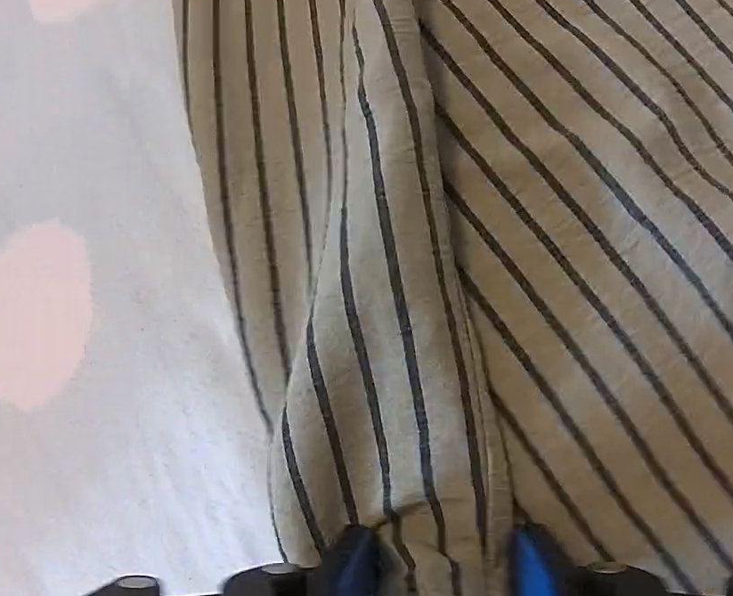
Q: When you look at this photo, can you tell me which of the two, the spot at 206,380 or the spot at 480,469, is positioned farther away from the camera that took it?
A: the spot at 206,380
Q: Find the depth of the spot at 36,525. No need to be exact.
A: approximately 178 mm
Q: what depth is the spot at 280,297 at
No need to be exact.
A: approximately 171 mm
Q: Could you check if the spot at 86,40 is closer to the camera than 100 mm? Return a boolean.
A: false
Q: So which is further, the spot at 83,332 or the spot at 380,270?
A: the spot at 83,332
Q: Estimate the distance that separates the spot at 206,380 and the spot at 86,40. No need to be exact.
A: approximately 148 mm
Q: Determine the distance from the spot at 36,525 to the spot at 280,297. No need to be exact.
A: approximately 105 mm
